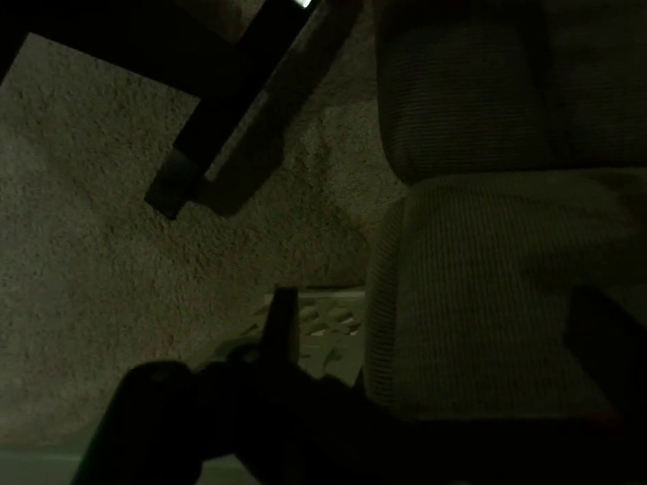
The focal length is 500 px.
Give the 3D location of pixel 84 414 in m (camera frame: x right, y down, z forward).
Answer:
(-0.591, 0.427, 1.264)

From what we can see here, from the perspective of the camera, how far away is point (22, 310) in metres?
1.26

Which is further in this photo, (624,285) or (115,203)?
(115,203)

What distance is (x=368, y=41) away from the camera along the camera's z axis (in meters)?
1.00

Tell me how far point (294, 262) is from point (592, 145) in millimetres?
654

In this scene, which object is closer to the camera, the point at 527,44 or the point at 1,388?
the point at 527,44

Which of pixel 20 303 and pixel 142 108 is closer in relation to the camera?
pixel 142 108

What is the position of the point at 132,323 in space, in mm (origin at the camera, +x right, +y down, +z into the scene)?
(-450, 192, 1201)

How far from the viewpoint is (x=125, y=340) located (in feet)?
3.97

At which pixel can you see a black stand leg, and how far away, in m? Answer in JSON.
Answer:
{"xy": [226, 104], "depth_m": 0.962}

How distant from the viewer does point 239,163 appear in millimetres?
1086

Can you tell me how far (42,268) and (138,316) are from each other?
0.876ft

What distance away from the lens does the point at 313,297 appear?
3.248 feet

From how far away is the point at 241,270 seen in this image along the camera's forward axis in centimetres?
112.0

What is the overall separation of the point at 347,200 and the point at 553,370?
72.7cm

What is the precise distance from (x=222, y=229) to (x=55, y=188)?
419 millimetres

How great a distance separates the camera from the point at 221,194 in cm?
110.5

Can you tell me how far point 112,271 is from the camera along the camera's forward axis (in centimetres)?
119.1
